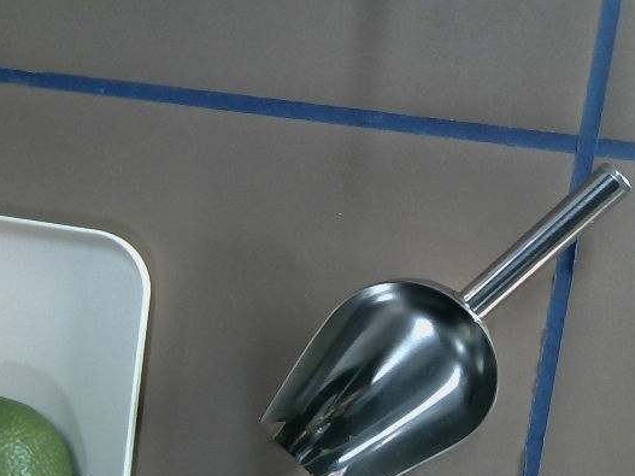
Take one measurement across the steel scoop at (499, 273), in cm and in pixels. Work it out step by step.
Real size: about 23.3 cm
Opposite edges: (305, 468), (608, 165)
Size in pixels = sqrt((608 - 305)^2 + (468 - 165)^2) = 429 px
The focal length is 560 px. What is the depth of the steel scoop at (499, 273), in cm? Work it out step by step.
Depth = focal length * real size / size in pixels = 560 * 23.3 / 429 = 30.4 cm
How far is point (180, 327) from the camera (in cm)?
34.7
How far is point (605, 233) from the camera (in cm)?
31.7
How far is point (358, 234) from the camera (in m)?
0.331
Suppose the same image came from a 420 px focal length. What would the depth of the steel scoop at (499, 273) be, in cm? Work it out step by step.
Depth = focal length * real size / size in pixels = 420 * 23.3 / 429 = 22.8 cm
